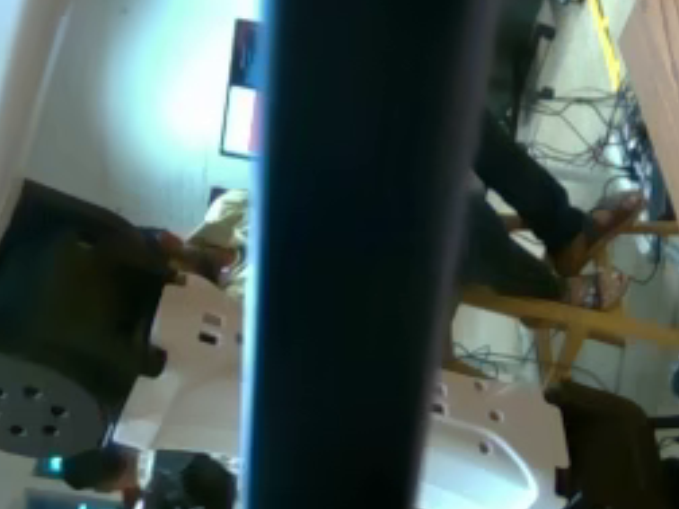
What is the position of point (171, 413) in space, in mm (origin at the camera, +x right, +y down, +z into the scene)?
(-67, 63, 350)

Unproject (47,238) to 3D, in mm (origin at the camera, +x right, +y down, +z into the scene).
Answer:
(-115, -7, 346)

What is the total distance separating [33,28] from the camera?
0.249 m

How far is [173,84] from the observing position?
3.673 meters

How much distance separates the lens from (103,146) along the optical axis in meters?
3.766

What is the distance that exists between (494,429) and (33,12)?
0.841 ft

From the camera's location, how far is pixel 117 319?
1.143 feet

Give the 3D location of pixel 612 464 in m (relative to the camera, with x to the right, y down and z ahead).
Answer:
(0.126, 0.097, 0.403)

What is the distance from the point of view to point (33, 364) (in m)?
0.317

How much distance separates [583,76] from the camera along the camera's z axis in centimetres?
334.5

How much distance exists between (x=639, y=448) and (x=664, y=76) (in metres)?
0.406

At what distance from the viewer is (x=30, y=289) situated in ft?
1.085

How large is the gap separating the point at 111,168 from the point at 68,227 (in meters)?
3.569

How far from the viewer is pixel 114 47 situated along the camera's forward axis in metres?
3.639

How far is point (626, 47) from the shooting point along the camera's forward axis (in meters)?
0.812
